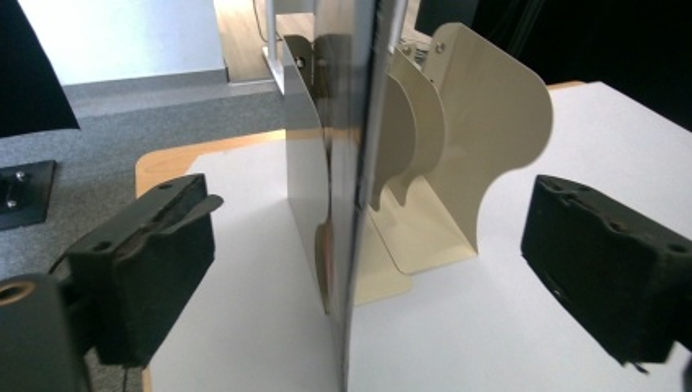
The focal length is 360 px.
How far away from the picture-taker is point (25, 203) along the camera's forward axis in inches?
44.97

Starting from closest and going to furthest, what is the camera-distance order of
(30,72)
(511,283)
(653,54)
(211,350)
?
1. (211,350)
2. (511,283)
3. (30,72)
4. (653,54)

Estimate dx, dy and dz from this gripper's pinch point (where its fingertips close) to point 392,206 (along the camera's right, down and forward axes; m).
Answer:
(0.040, 0.009, 0.271)

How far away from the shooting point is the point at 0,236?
3.512 feet

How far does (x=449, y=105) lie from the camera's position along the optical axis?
1.147 ft

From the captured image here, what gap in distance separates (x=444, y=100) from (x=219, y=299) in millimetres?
281

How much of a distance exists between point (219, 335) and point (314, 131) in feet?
0.594

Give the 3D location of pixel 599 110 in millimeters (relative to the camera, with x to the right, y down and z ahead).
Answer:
(413, -140, 572)

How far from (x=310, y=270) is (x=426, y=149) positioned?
148 millimetres

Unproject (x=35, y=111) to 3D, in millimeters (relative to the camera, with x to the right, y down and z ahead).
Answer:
(-934, -253, 1055)

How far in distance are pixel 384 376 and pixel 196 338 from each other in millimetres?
147

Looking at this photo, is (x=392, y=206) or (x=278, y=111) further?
(x=278, y=111)

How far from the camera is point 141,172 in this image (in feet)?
1.372

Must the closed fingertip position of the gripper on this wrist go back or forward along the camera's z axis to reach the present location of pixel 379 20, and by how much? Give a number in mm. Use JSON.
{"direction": "back", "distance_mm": 38}

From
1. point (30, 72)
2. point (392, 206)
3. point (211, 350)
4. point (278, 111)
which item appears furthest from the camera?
point (278, 111)

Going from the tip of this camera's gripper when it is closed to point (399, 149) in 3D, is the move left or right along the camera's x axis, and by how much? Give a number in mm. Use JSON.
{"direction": "right", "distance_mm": 31}

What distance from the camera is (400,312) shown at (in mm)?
303

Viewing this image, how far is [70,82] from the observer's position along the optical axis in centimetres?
150.4

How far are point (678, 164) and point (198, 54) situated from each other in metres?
1.740

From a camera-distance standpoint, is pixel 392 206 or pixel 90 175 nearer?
pixel 392 206

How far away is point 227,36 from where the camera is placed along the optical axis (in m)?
2.177

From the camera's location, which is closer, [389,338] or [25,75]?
[389,338]

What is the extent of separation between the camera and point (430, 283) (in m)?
0.324

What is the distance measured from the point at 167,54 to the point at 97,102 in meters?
0.383

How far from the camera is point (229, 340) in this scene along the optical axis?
275mm

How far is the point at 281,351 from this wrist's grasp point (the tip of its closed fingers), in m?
0.209

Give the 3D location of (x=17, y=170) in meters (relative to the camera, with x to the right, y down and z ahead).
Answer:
(-1.152, -0.090, 1.231)
